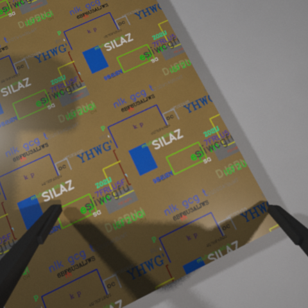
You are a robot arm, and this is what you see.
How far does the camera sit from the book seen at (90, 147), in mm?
116 mm
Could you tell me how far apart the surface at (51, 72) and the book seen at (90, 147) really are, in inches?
2.1 in
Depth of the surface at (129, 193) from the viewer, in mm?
113 mm
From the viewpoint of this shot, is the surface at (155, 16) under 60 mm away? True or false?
false
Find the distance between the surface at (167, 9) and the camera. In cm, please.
14.7 cm
